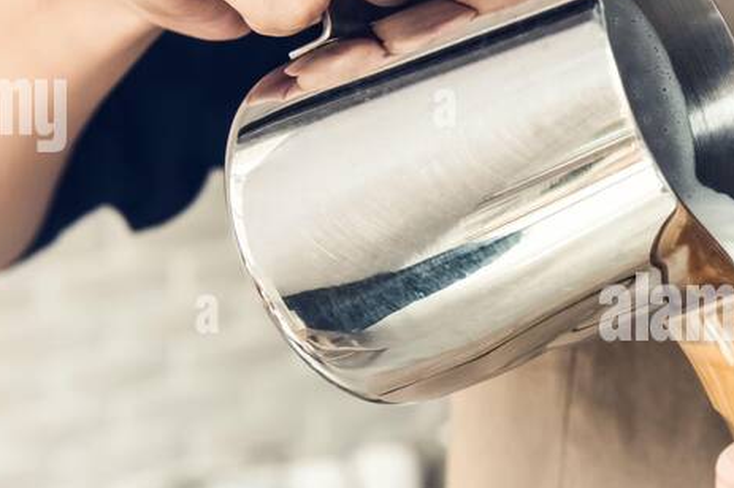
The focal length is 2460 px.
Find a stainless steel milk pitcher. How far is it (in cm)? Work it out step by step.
Location: (493, 160)
Opposite edges: (259, 289), (733, 37)
Span in the image = sqrt((733 - 259)^2 + (289 - 37)^2) = 537 px
True span ≈ 9.8 cm
Distance = focal length * true span / span in the image = 2460 * 9.8 / 537 = 44.9 cm
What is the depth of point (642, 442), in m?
0.544
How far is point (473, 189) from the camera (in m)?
0.444
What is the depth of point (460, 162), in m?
0.444
